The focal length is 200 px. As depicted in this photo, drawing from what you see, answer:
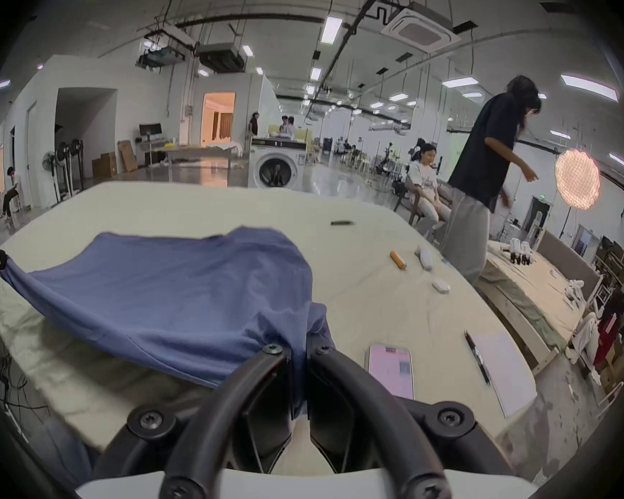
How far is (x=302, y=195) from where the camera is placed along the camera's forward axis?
1073 mm

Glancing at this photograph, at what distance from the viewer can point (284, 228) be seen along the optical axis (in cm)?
66.2

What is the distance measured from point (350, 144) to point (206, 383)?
8278 millimetres

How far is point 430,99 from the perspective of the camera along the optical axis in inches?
192.83

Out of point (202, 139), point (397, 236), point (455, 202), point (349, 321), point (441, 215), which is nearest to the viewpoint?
point (349, 321)

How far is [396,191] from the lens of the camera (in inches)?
181.77

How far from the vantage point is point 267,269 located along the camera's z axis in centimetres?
43.8

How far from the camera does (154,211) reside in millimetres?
639

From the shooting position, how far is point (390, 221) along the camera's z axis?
941 mm

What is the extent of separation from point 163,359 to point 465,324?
589 mm

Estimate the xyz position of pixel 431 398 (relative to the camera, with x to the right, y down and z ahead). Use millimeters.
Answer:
(191, 234, 230)

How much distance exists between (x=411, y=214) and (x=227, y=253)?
188.7cm

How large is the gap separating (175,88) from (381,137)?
755.0 cm

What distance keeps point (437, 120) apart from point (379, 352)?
7912mm

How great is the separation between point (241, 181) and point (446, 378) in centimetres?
406.4

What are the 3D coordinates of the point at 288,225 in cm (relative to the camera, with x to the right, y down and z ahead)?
(-8.1, -8.0, 68.6)

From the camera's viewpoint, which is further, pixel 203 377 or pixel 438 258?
pixel 438 258

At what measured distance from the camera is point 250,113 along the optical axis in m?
5.57

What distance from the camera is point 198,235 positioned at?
20.97 inches

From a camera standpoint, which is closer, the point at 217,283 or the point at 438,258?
the point at 217,283

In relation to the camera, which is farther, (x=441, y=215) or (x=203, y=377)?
(x=441, y=215)

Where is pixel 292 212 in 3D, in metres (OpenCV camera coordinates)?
(-0.080, -0.147, 0.808)

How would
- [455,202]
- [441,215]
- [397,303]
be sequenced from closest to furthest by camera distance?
[397,303], [455,202], [441,215]
